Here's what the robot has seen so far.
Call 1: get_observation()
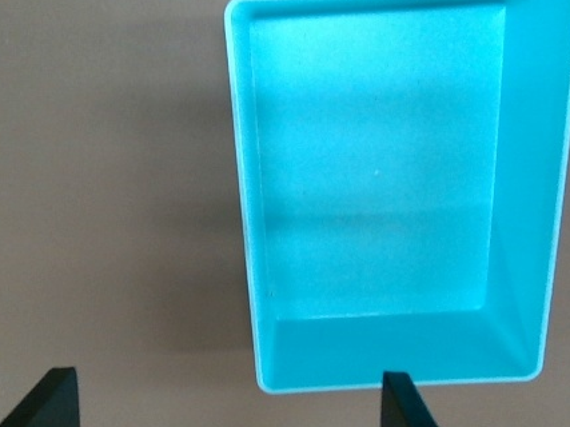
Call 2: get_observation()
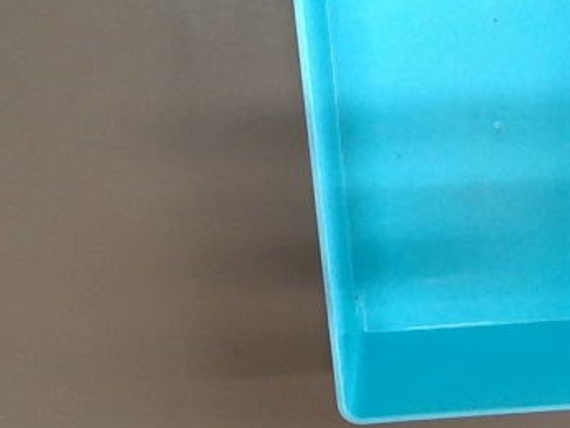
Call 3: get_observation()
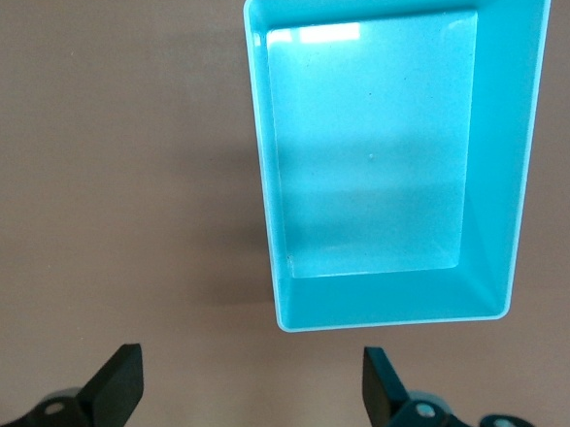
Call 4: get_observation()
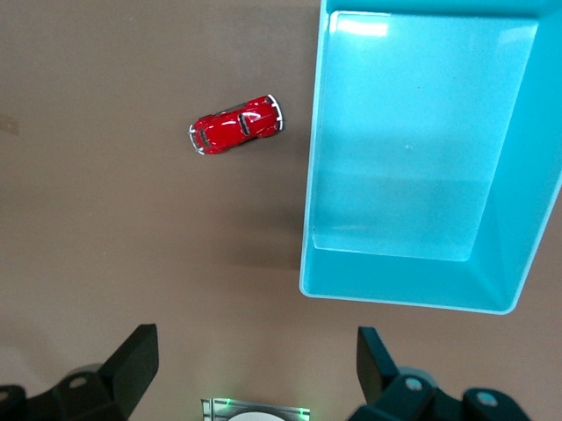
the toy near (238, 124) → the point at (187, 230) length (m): 0.180
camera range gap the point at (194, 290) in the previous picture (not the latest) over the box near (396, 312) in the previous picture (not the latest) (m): 0.095
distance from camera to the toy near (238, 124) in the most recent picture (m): 0.398
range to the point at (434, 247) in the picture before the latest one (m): 0.470
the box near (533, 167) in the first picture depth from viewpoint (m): 0.422
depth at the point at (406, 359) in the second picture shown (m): 0.441
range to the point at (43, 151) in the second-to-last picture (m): 0.443
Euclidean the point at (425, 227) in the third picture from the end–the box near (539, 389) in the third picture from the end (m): 0.135
